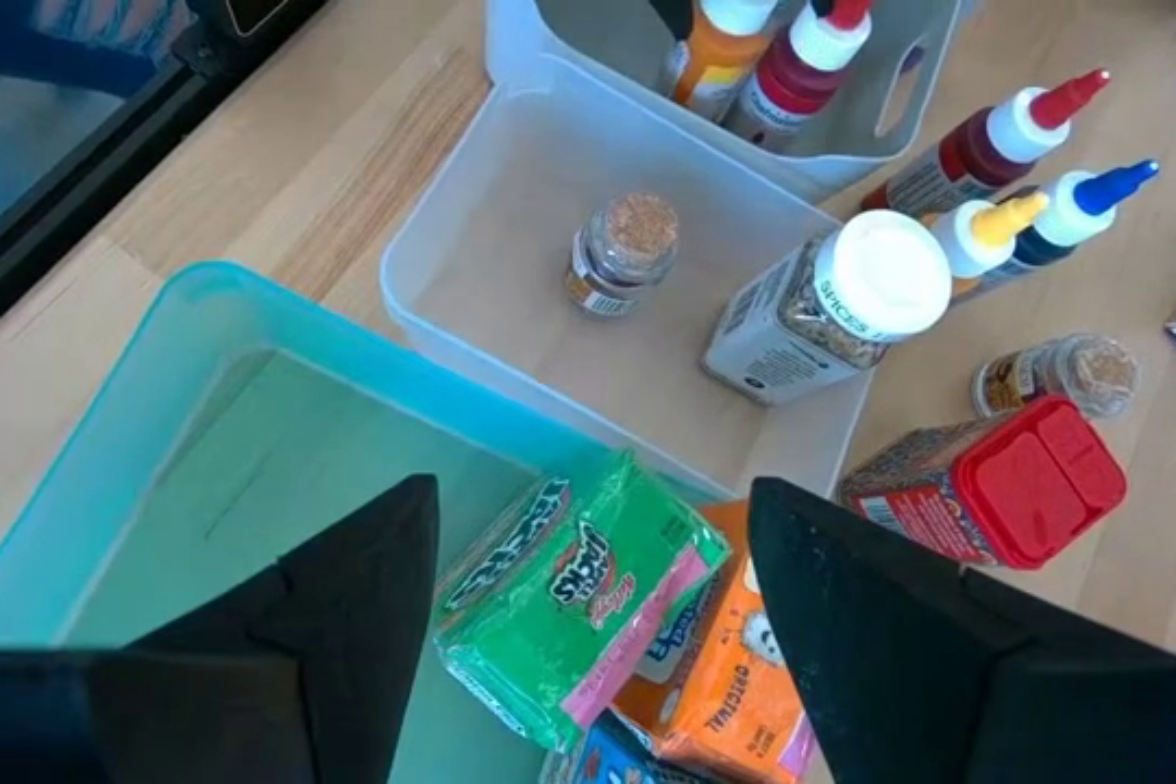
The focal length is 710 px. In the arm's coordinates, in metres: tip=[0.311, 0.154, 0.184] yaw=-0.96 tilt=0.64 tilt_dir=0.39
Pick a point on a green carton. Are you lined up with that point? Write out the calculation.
Green carton: at (571, 578)
Going straight down, the gripper lands at: (509, 542)
Gap right in the image ≈ 0.012 m
Gap up in the image ≈ -0.011 m
Image right, in the arm's axes = (cos(yaw), sin(yaw)) = (cos(-0.96), sin(-0.96)) = (0.574, -0.819)
Image up, in the arm's axes = (-sin(yaw), cos(yaw)) = (0.819, 0.574)
Move = gap right × image right + gap up × image up = 0.012 × (0.574, -0.819) + (-0.011) × (0.819, 0.574) = (-0.002, -0.016) m
New position = tip + move = (0.311, 0.154) + (-0.002, -0.016) = (0.309, 0.138) m
Length of the move = √((-0.002)² + (-0.016)²) = 0.016 m
Lined up (within 0.02 m)? 0.016 < 0.02, so yes
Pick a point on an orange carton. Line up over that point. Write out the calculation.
Orange carton: at (726, 667)
Going straight down, the gripper lands at: (509, 542)
Gap right in the image ≈ 0.052 m
Gap up in the image ≈ -0.033 m
Image right, in the arm's axes = (cos(yaw), sin(yaw)) = (cos(-0.96), sin(-0.96)) = (0.574, -0.819)
Image up, in the arm's axes = (-sin(yaw), cos(yaw)) = (0.819, 0.574)
Move = gap right × image right + gap up × image up = 0.052 × (0.574, -0.819) + (-0.033) × (0.819, 0.574) = (0.003, -0.062) m
New position = tip + move = (0.311, 0.154) + (0.003, -0.062) = (0.314, 0.092) m
Length of the move = √(0.003² + (-0.062)²) = 0.062 m
Lined up before moving (within 0.02 m)? 0.062 ≥ 0.02, so no
